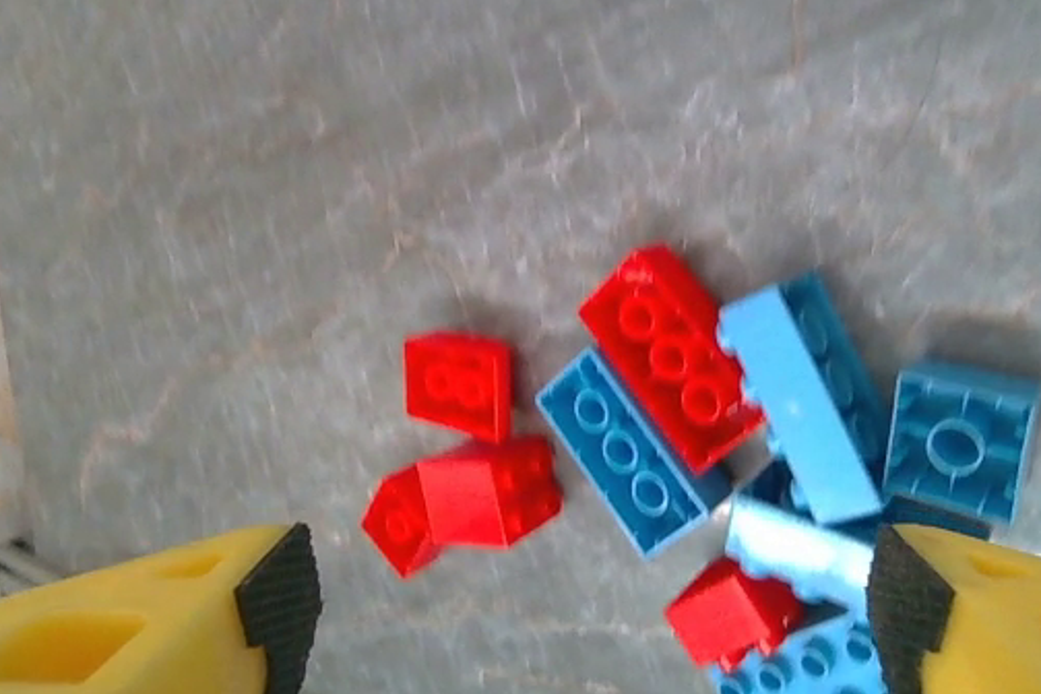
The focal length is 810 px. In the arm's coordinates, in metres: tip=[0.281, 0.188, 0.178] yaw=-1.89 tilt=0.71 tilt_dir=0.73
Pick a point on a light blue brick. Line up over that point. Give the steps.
Light blue brick: pixel (808, 379)
Spot straight below the gripper: (938, 328)
Offset right in the image ≈ -0.024 m
Offset up in the image ≈ -0.011 m
Image right, in the arm's axes = (cos(yaw), sin(yaw)) = (cos(-1.89), sin(-1.89)) = (-0.314, -0.949)
Image up, in the arm's axes = (-sin(yaw), cos(yaw)) = (0.949, -0.314)
Move = offset right * image right + offset up * image up = -0.024 * (-0.314, -0.949) + (-0.011) * (0.949, -0.314) = (-0.003, 0.026) m
Target = tip + move = (0.281, 0.188) + (-0.003, 0.026) = (0.278, 0.214) m
Length of the move = sqrt((-0.003)^2 + 0.026^2) = 0.026 m
Already lined up (within 0.02 m)? 0.026 >= 0.02, so no
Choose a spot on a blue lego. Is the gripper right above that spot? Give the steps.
Blue lego: pixel (643, 480)
Spot straight below the gripper: (938, 328)
Offset right in the image ≈ -0.081 m
Offset up in the image ≈ -0.056 m
Image right, in the arm's axes = (cos(yaw), sin(yaw)) = (cos(-1.89), sin(-1.89)) = (-0.314, -0.949)
Image up, in the arm's axes = (-sin(yaw), cos(yaw)) = (0.949, -0.314)
Move = offset right * image right + offset up * image up = -0.081 * (-0.314, -0.949) + (-0.056) * (0.949, -0.314) = (-0.028, 0.094) m
Target = tip + move = (0.281, 0.188) + (-0.028, 0.094) = (0.253, 0.282) m
Length of the move = sqrt((-0.028)^2 + 0.094^2) = 0.098 m
Lined up (within 0.02 m)? 0.098 >= 0.02, so no
